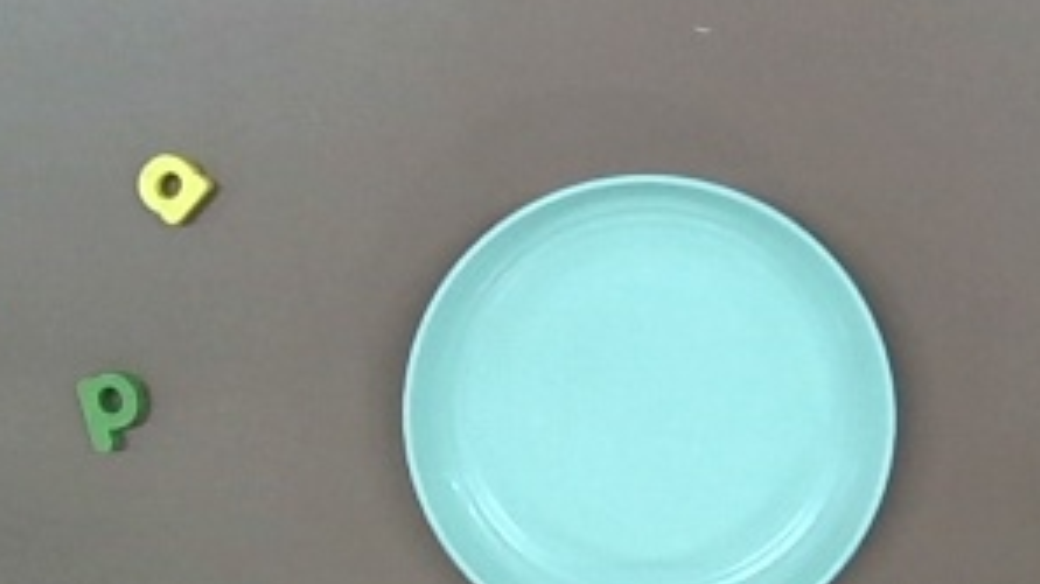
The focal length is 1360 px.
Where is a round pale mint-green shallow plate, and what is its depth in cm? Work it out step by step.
Location: (646, 396)
Opposite edges: (404, 416), (894, 416)
Span in the image = 894 − 404 = 490 px
Physical span ≈ 19.9 cm
Depth = focal length × physical span ÷ span in the image = 1360 × 19.9 ÷ 490 = 55.2 cm
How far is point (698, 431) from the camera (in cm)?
56.8
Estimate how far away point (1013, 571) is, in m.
0.58
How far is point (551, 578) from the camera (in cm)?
57.2
